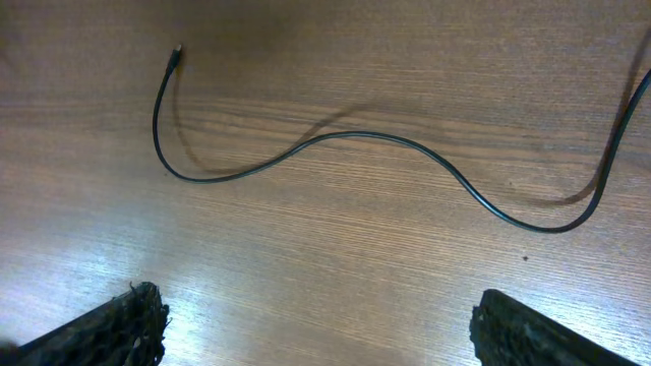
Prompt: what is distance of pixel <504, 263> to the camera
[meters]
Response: 0.268m

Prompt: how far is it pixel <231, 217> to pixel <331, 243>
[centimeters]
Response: 10.7cm

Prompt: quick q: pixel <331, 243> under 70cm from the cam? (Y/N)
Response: Y

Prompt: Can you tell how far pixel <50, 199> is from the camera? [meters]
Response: 0.409m

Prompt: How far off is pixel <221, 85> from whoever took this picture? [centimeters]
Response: 33.5cm

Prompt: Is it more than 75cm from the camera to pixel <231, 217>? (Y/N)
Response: N

